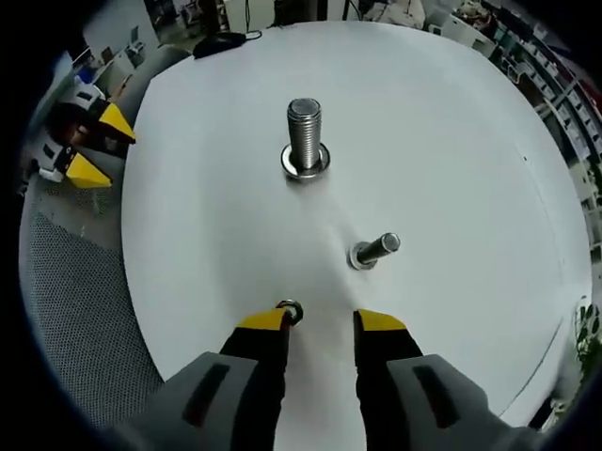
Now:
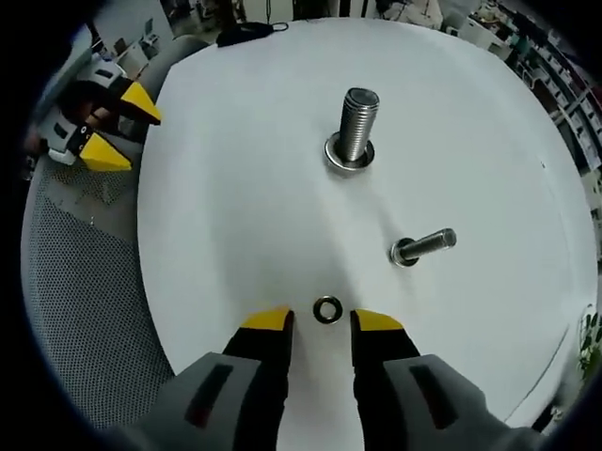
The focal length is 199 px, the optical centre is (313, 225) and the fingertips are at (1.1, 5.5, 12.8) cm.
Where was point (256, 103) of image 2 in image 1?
[225, 116]
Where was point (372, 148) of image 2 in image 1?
[327, 154]
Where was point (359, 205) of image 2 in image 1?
[317, 210]
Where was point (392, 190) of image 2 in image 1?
[351, 193]
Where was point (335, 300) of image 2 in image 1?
[296, 304]
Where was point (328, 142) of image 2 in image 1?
[284, 152]
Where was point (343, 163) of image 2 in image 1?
[299, 171]
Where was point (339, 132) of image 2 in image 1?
[290, 142]
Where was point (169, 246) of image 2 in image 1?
[152, 257]
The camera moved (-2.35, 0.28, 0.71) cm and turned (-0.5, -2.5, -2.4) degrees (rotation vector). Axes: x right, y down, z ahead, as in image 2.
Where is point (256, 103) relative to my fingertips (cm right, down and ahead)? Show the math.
In image 1: (225, 116)
Lens distortion: too large to triangulate
Estimated depth: about 17.4 cm
Right of the camera: about -6.0 cm
Down from the camera: about -12.7 cm
From the fingertips = (right, down, depth) - fingertips = (-6.0, -12.7, 17.4) - (1.1, 5.5, 12.8) = (-7.1, -18.2, 4.6) cm
Between the fingers? no
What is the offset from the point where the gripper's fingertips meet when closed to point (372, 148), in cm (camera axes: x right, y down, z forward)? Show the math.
In image 1: (327, 154)
Lens distortion: too large to triangulate
Estimated depth: about 13.5 cm
Right of the camera: about 4.3 cm
Down from the camera: about -5.6 cm
From the fingertips = (right, down, depth) - fingertips = (4.3, -5.6, 13.5) - (1.1, 5.5, 12.8) = (3.2, -11.1, 0.7) cm
Between the fingers? no
